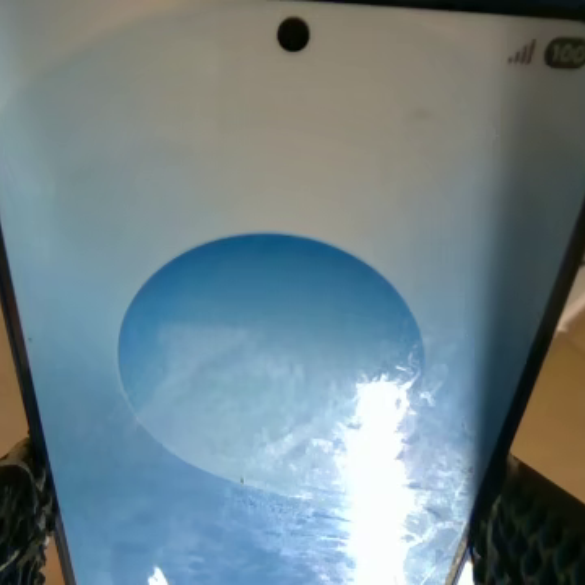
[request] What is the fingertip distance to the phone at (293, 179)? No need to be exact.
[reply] Measured at the fingertips, my distance to the phone at (293, 179) is 6 centimeters.
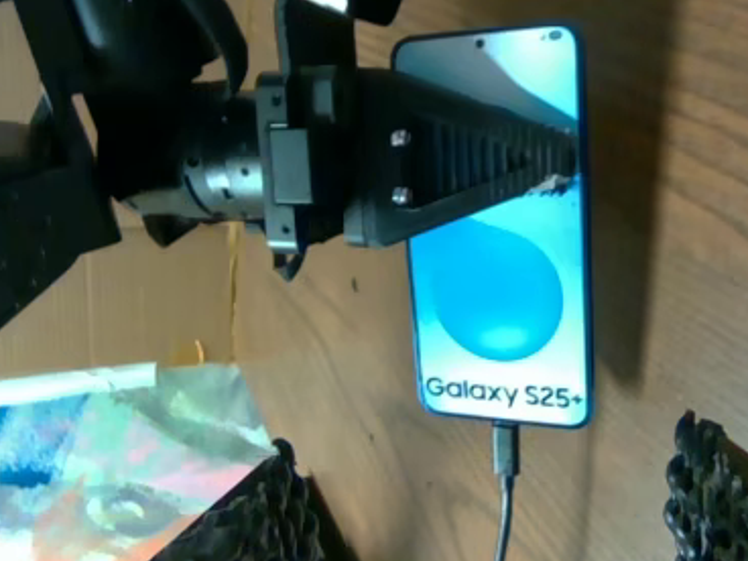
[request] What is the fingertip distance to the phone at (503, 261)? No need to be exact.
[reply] Measured at the fingertips, my distance to the phone at (503, 261) is 16 centimeters.
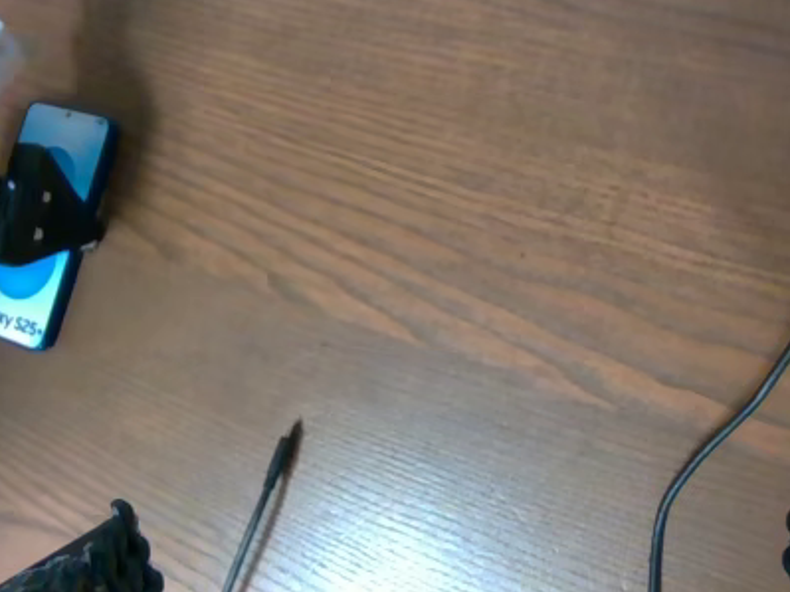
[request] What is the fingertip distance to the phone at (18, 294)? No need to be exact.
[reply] Measured at the fingertips, my distance to the phone at (18, 294) is 42 centimeters.
